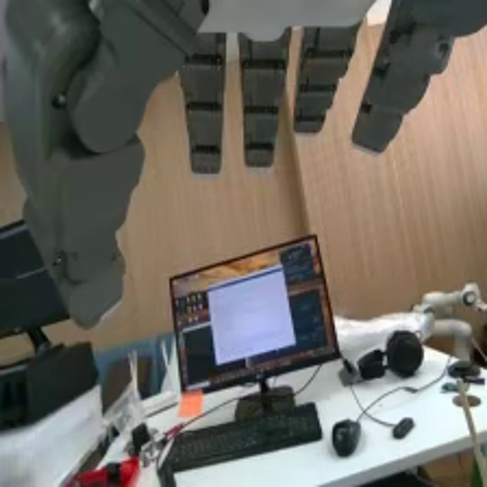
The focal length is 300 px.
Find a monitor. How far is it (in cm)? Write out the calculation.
Location: (253, 316)
Edges: (177, 334), (329, 298)
Apparent span = sqrt((329 - 177)^2 + (334 - 298)^2) = 156 px
Physical span ≈ 52.0 cm
Distance = focal length * physical span / apparent span = 300 * 52.0 / 156 = 100.0 cm
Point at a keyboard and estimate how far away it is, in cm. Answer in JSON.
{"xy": [244, 438], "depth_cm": 80.6}
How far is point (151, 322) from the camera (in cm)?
257.6
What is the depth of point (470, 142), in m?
2.648
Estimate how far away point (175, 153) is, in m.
2.735
